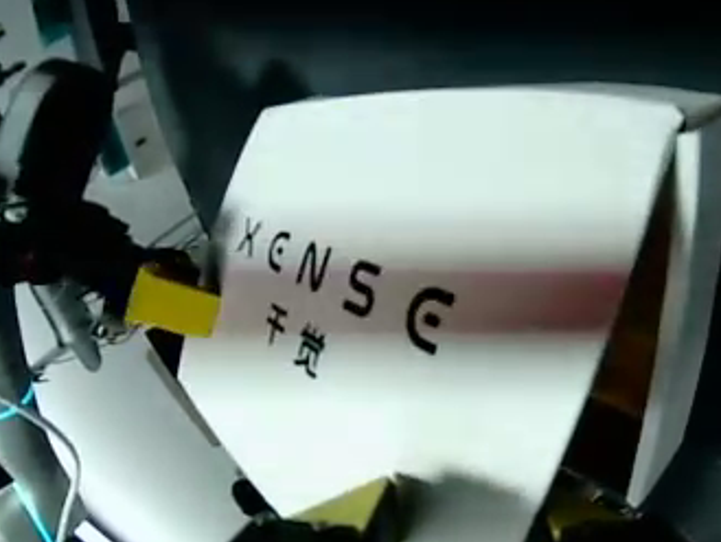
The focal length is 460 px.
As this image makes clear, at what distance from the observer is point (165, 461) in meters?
3.232

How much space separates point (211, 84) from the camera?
377 mm

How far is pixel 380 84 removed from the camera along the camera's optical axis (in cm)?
20.1

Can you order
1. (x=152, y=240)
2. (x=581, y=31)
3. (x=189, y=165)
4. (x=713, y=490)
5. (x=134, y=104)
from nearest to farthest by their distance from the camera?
(x=581, y=31), (x=713, y=490), (x=189, y=165), (x=134, y=104), (x=152, y=240)

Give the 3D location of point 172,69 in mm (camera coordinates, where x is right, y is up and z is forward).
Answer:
(-222, 227, 457)

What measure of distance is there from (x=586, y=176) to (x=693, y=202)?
0.084 ft

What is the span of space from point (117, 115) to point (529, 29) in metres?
2.744

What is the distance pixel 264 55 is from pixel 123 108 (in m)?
2.553

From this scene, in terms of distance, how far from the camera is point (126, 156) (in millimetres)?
2392

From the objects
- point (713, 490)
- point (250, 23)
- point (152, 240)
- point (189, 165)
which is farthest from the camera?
point (152, 240)

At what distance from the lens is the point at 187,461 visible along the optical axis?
3.367m

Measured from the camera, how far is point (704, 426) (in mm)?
138

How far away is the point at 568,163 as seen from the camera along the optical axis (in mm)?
97

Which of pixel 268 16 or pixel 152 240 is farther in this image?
pixel 152 240

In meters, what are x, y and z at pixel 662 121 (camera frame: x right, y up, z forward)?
(0.062, 0.033, 0.078)

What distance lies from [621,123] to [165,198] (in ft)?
9.781

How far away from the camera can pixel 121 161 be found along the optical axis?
2378 mm

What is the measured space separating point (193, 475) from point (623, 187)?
4.001 m

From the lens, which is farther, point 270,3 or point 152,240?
point 152,240

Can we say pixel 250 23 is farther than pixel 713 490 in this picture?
Yes

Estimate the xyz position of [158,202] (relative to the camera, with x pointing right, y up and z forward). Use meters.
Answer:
(-1.294, 0.438, 2.707)

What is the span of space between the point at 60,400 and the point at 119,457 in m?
0.650

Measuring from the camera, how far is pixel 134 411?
3.050 metres
